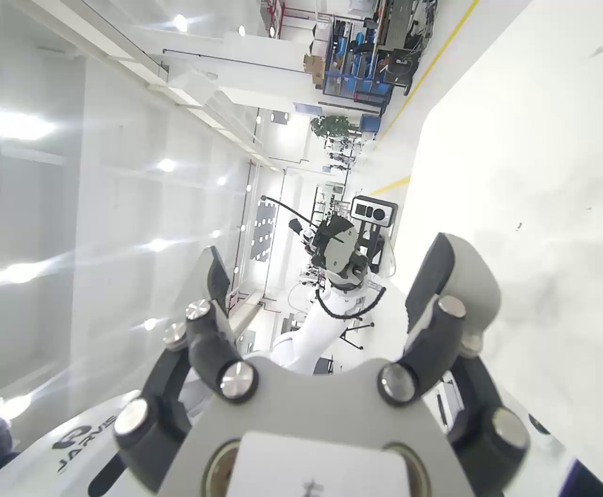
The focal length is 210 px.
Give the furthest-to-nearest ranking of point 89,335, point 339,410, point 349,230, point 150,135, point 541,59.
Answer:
point 150,135
point 89,335
point 541,59
point 349,230
point 339,410

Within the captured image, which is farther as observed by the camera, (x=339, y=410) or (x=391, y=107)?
(x=391, y=107)

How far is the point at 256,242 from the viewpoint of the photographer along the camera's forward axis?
8051 millimetres

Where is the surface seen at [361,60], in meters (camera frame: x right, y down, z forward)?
(0.827, -3.406, 4.141)

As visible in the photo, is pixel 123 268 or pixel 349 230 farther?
pixel 123 268

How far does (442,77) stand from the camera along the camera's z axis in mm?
2272

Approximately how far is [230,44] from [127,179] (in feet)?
12.466

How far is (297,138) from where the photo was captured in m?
7.674

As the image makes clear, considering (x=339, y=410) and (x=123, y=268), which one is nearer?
(x=339, y=410)

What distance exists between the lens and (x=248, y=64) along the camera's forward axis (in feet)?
16.160

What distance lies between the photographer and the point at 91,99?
3.794 meters

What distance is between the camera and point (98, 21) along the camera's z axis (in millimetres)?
3453

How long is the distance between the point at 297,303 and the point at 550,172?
297.95 inches

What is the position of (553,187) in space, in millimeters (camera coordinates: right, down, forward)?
(280, -55, 252)

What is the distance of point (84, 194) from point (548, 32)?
5.859 m

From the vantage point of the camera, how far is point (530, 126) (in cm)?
30.2

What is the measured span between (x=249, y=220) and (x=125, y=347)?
15.726 ft

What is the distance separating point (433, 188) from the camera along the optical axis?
54.8 centimetres

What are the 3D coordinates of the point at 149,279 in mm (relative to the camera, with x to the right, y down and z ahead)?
(-4100, 1130, 5058)

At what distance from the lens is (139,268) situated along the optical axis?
483.2cm

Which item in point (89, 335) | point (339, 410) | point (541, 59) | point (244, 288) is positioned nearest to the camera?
point (339, 410)

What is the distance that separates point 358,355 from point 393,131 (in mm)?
3921

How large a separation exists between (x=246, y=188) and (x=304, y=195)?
2.280 metres
